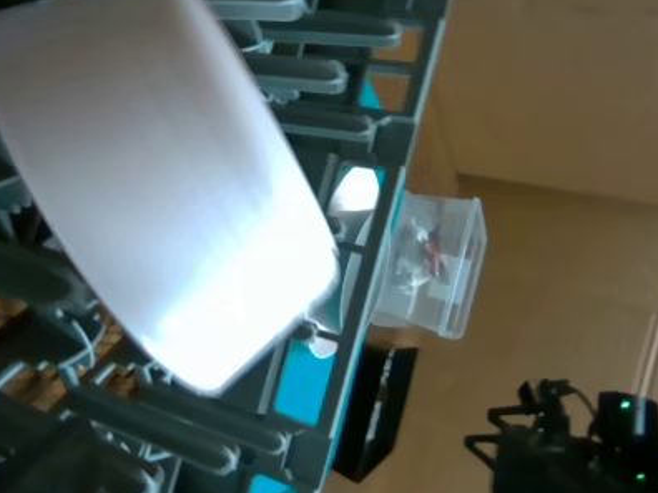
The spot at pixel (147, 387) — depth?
266 millimetres
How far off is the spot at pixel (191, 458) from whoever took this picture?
198 millimetres
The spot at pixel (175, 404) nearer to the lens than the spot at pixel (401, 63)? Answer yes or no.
yes
